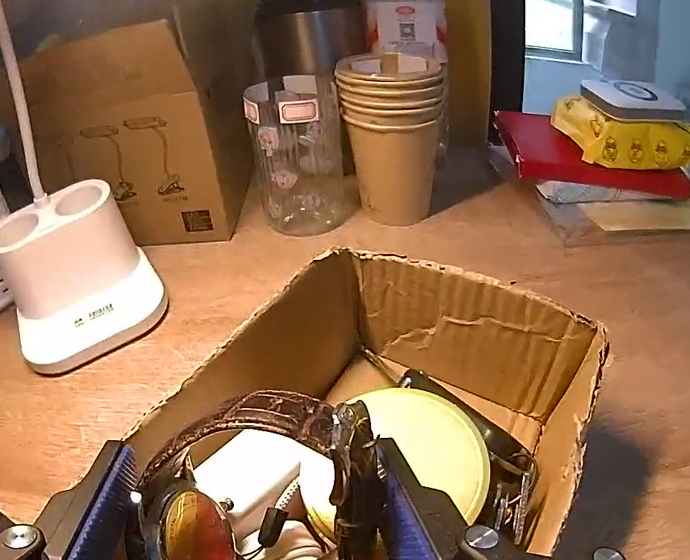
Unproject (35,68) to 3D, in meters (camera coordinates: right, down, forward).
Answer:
(-0.185, -0.143, 0.220)

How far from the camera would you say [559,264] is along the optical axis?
0.30 meters

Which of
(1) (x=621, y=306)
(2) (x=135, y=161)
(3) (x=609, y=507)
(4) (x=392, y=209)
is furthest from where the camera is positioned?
(4) (x=392, y=209)

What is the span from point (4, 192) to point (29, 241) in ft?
0.32

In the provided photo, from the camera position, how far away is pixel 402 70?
0.31 m

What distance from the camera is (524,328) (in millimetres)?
183

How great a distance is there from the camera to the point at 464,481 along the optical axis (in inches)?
4.69

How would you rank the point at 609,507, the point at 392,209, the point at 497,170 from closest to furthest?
the point at 609,507 < the point at 392,209 < the point at 497,170

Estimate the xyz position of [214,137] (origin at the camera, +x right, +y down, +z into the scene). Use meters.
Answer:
(-0.085, -0.098, 0.293)

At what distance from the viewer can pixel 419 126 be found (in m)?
0.28

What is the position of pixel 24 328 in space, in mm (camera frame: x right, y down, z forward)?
(-211, 29, 250)

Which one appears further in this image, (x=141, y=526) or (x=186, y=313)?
(x=186, y=313)

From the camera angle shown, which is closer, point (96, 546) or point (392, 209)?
point (96, 546)

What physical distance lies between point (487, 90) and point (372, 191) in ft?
0.58

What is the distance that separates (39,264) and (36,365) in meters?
0.06

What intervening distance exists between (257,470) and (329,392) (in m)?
0.09

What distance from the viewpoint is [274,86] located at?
0.32 metres

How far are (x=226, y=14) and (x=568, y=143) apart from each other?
0.31 m

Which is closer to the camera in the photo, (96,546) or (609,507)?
(96,546)

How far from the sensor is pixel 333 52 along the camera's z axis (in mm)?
333

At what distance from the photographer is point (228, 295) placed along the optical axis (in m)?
0.29

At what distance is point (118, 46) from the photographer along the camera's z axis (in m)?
0.22

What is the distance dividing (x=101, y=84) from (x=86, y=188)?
0.07 meters
